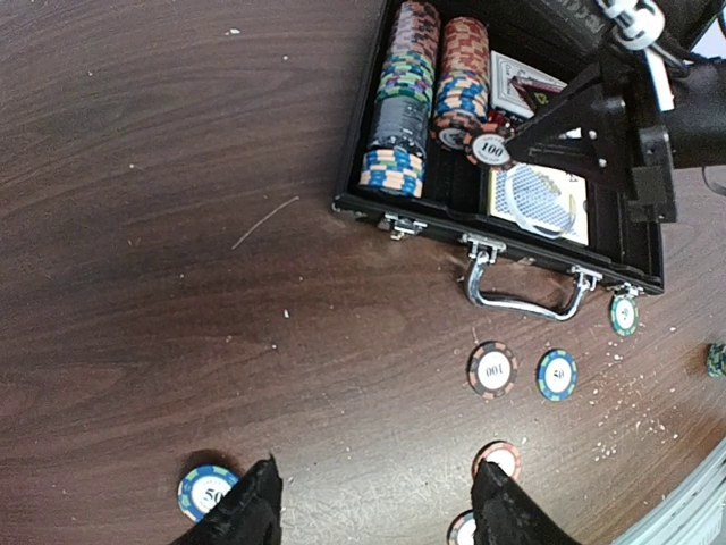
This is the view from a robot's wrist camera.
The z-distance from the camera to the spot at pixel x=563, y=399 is 11 in.
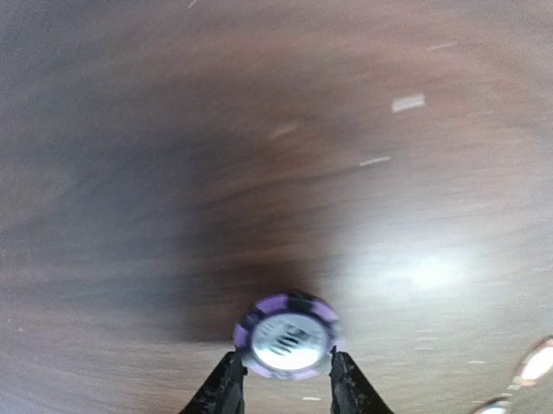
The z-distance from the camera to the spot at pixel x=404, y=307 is 4 in.
